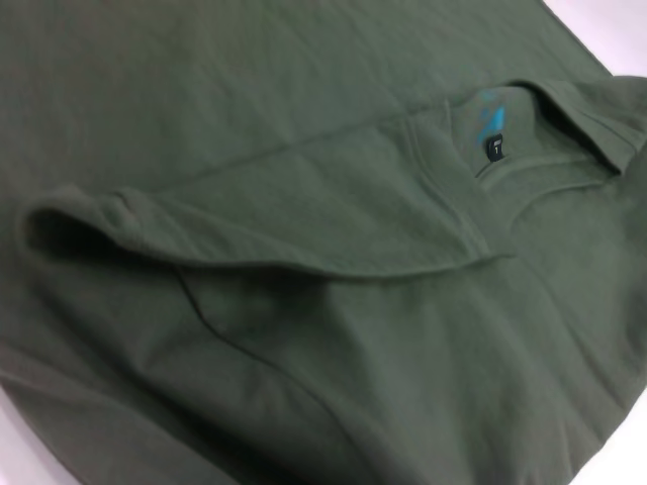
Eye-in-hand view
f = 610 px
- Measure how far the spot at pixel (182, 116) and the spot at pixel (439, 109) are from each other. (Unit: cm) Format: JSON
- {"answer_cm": 15.8}
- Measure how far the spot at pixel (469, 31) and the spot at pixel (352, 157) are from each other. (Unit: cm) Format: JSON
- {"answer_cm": 18.7}
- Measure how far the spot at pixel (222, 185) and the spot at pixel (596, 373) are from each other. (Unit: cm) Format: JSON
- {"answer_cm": 19.7}
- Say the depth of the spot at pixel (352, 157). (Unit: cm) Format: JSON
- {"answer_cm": 29.3}
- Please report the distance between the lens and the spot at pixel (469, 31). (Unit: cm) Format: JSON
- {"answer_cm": 42.2}
